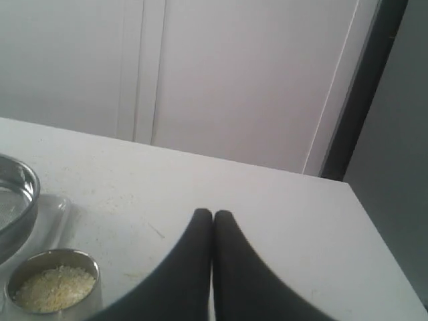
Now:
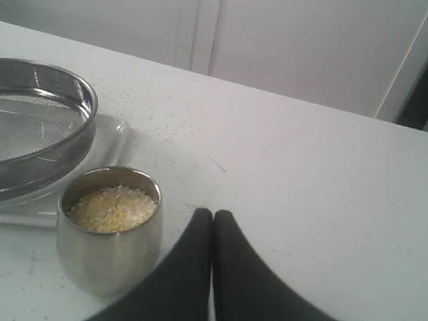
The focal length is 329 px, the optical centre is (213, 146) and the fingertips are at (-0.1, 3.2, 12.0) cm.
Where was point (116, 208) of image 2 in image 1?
[58, 288]
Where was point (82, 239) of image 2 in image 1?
[28, 319]
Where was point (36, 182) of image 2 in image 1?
out of view
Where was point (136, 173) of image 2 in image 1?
[76, 253]
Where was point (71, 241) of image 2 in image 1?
out of view
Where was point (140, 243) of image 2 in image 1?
[81, 318]
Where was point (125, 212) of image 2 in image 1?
[66, 290]
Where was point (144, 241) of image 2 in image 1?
[84, 316]
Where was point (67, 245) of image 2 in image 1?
out of view
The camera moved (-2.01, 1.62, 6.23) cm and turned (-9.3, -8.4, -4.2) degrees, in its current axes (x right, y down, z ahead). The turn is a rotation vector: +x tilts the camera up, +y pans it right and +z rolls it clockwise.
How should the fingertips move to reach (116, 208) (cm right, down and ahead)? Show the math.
Same point in image 1: (58, 288)
Lens distortion: small
Without the rotation = (58, 288) rotated by (9.3, 8.4, 4.2) degrees = (113, 214)
Disparity in y = 214 - 208 = 6 px, too small to triangulate
Estimated depth: about 24.2 cm
Right of the camera = (x - centre x) * depth / focal length = (116 - 213) * 24.2 / 329 = -7.1 cm
Down from the camera = (y - centre y) * depth / focal length = (208 - 146) * 24.2 / 329 = 4.6 cm
Offset = (right, down, depth) - fingertips = (-7.1, 4.6, 24.2) - (-0.1, 3.2, 12.0) = (-7.0, 1.4, 12.2) cm
Is that point where the fingertips would close? no
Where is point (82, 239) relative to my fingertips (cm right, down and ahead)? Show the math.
Same point in image 1: (28, 319)
Lens distortion: small
Without the rotation = (28, 319) rotated by (9.3, 8.4, 4.2) degrees = (88, 237)
Disparity in x = 88 - 82 = 6 px, too small to triangulate
Estimated depth: about 20.6 cm
Right of the camera: about -8.1 cm
Down from the camera: about 5.7 cm
Offset = (right, down, depth) - fingertips = (-8.1, 5.7, 20.6) - (-0.1, 3.2, 12.0) = (-8.0, 2.5, 8.6) cm
Is that point where the fingertips would close? no
